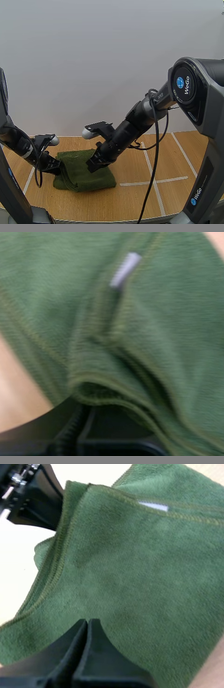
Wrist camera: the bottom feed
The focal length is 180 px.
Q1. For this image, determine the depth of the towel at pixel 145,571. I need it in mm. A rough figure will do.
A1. 153 mm

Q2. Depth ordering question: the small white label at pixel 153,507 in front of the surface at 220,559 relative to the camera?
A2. no

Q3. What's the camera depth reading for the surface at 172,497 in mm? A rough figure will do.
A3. 171 mm

